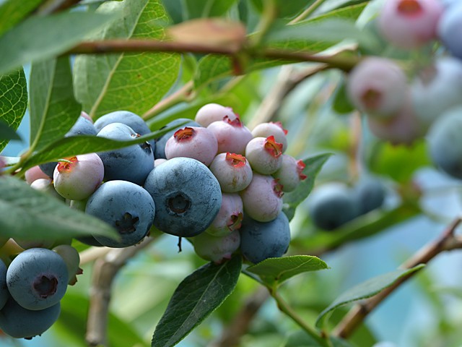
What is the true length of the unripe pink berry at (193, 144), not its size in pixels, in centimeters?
about 1.1 centimeters
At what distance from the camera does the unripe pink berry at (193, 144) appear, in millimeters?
about 218 millimeters
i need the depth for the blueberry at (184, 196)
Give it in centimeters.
about 21.1 centimeters
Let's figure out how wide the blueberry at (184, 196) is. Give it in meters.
about 0.017 meters
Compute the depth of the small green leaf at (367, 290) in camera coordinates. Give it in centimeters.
about 25.4 centimeters
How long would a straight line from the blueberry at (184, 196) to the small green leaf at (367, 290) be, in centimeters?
about 6.6 centimeters
